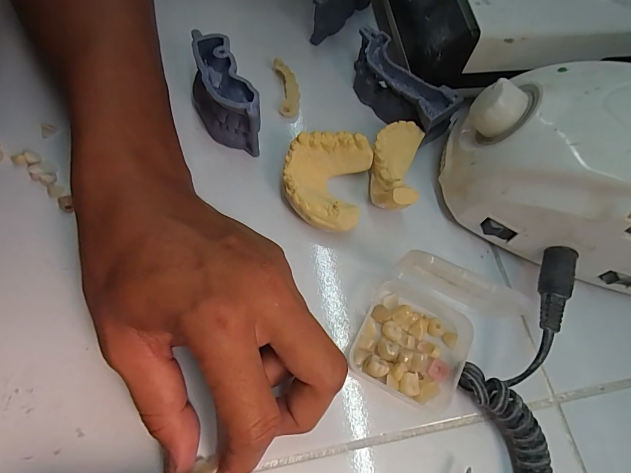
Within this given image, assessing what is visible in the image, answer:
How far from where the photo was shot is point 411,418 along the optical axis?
0.191 metres

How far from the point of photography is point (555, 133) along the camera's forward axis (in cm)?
17.8

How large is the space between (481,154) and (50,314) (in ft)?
0.851

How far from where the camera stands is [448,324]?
0.675ft

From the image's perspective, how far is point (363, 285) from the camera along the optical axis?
218 mm

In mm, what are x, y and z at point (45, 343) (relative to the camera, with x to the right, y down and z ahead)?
(-146, 58, 194)

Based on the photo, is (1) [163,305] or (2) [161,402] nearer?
(1) [163,305]

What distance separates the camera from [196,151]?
0.823ft

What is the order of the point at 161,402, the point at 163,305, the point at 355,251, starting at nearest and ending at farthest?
the point at 163,305
the point at 161,402
the point at 355,251

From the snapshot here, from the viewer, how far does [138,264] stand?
14.7 cm

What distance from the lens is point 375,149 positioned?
0.231 meters

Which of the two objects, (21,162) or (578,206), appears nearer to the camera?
(578,206)

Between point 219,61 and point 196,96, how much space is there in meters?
0.033

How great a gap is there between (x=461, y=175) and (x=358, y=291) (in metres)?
0.092

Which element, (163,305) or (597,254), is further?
(597,254)

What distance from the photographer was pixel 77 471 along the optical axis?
173 millimetres

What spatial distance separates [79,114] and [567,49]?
0.284 metres

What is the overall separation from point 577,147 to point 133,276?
0.210 m

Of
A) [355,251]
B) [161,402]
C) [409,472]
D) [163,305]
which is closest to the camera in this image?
[163,305]

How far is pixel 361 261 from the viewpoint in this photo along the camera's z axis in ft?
0.732

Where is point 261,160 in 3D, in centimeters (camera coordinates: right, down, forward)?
(-3.7, -5.2, 24.5)

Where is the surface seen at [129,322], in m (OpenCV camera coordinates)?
(-0.078, 0.036, 0.149)

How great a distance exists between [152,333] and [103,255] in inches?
1.54
